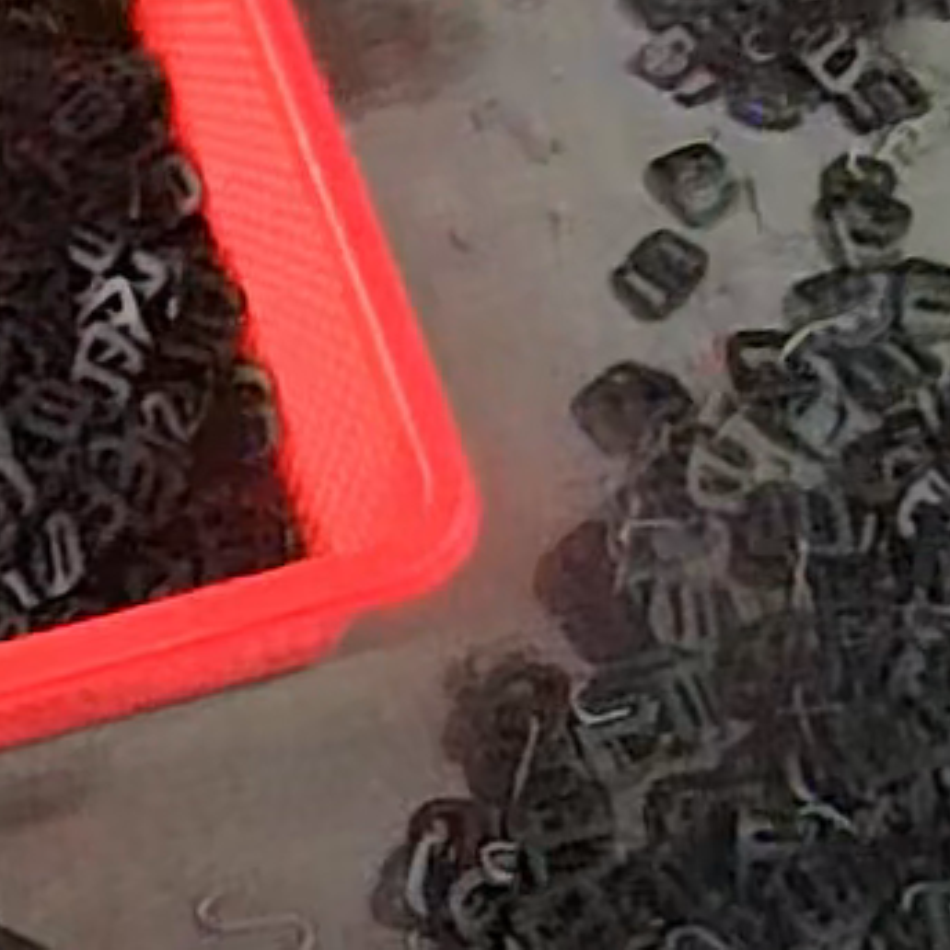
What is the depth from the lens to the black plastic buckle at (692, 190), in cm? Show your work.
Edges: (658, 156), (721, 218)
Physical size across the line of sight ≈ 3.2 cm
Size in pixels = √((721 − 658)² + (218 − 156)²) = 88 px
Focal length ≈ 1760 px
Distance = focal length × physical size ÷ size in pixels = 1760 × 3.2 ÷ 88 = 64.0 cm
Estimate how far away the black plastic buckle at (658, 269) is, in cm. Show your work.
Edges: (690, 240), (627, 311)
Physical size across the line of sight ≈ 3.4 cm
Size in pixels = √((690 − 627)² + (311 − 240)²) = 95 px
Distance = focal length × physical size ÷ size in pixels = 1760 × 3.4 ÷ 95 = 63.0 cm
